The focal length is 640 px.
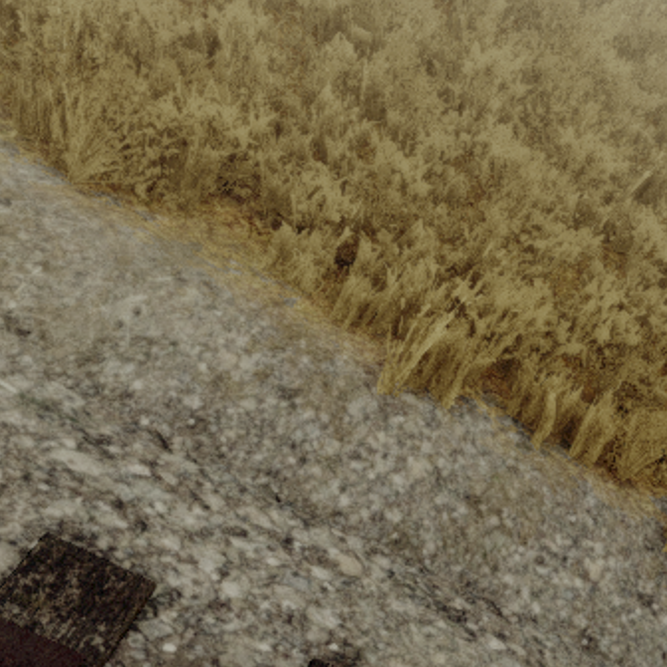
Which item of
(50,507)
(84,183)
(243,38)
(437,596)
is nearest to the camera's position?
(50,507)

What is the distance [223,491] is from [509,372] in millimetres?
2187

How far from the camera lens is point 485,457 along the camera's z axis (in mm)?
3053

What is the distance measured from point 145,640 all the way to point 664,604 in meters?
2.34

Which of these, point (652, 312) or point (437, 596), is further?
point (652, 312)

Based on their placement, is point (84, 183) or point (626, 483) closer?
point (626, 483)

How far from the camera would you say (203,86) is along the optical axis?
4.07 m

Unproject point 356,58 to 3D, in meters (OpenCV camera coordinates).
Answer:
(0.24, -2.04, 5.19)

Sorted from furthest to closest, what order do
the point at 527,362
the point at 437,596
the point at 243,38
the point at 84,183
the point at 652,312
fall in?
1. the point at 243,38
2. the point at 652,312
3. the point at 84,183
4. the point at 527,362
5. the point at 437,596

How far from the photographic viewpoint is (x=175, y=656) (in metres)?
2.14

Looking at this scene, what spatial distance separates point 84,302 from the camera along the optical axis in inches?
120

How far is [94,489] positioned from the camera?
2440mm

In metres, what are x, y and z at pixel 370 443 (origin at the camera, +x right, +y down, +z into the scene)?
(0.19, 0.53, 2.95)

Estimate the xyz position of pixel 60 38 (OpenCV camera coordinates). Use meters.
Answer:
(-1.54, -1.69, 4.40)

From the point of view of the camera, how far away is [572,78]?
5502 mm

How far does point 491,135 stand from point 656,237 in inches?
61.1

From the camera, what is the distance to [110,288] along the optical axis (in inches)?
123

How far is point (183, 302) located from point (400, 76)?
9.30 ft

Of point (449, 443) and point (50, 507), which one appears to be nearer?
point (50, 507)

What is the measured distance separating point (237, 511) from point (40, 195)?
1.84 meters

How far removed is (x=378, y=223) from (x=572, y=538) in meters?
2.44

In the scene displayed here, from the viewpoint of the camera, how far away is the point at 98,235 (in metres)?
3.33

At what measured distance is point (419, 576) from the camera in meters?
2.58
